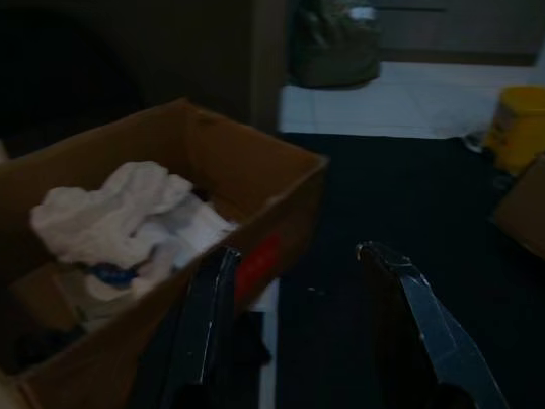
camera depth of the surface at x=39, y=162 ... 573 mm.
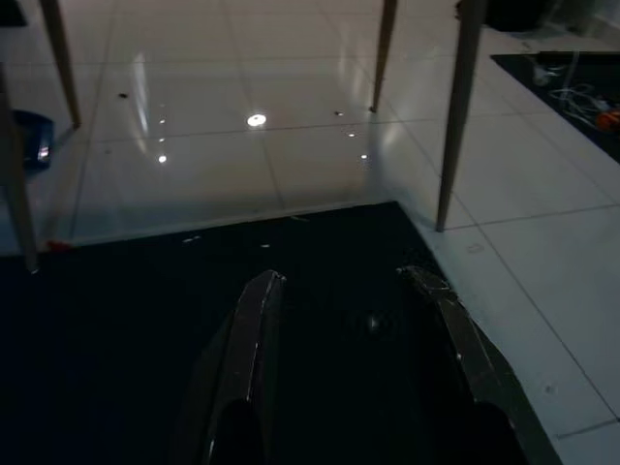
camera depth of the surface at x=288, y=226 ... 1141 mm.
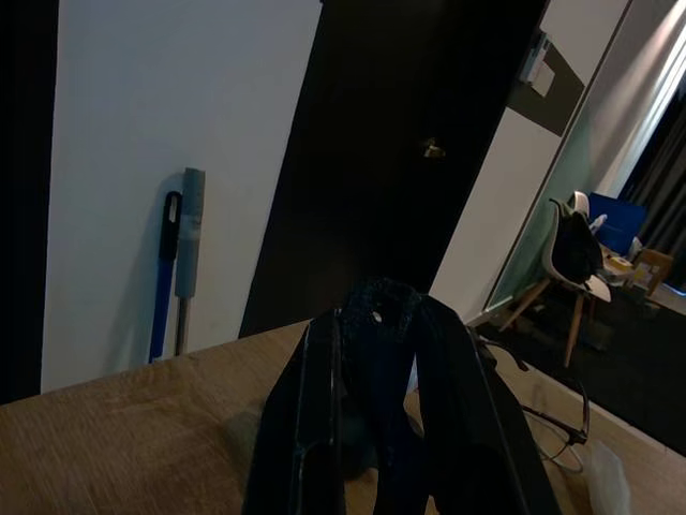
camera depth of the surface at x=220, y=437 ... 265 mm.
